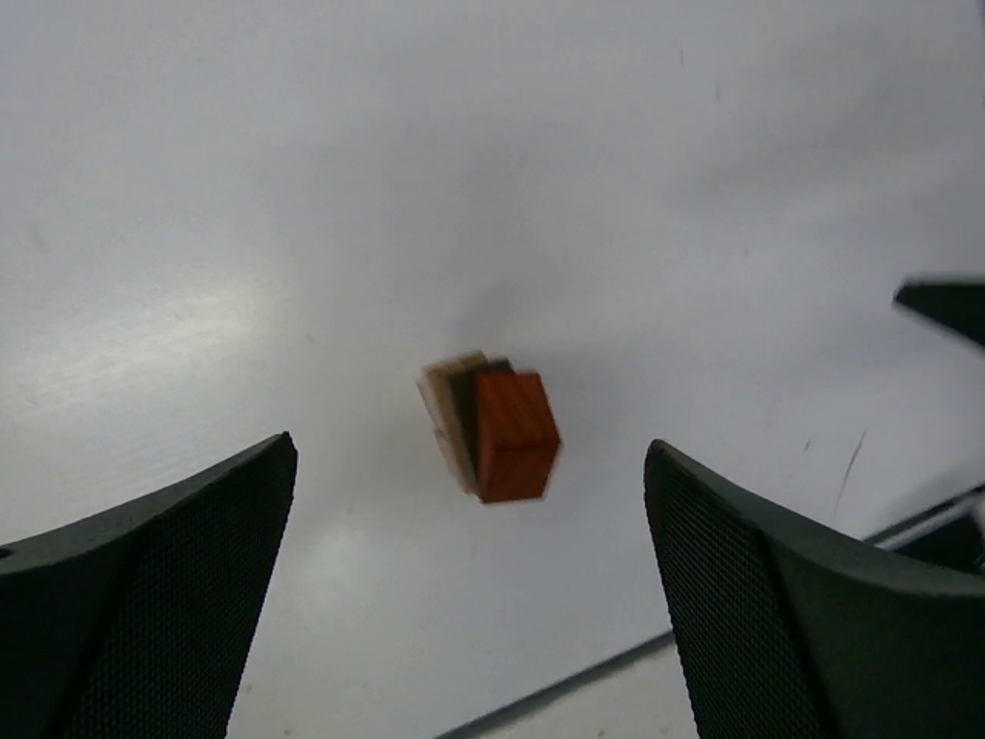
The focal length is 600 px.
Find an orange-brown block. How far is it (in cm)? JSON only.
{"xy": [517, 430], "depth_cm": 25.3}
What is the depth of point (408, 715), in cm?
39.9
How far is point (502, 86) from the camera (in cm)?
40.6
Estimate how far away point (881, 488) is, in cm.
48.3
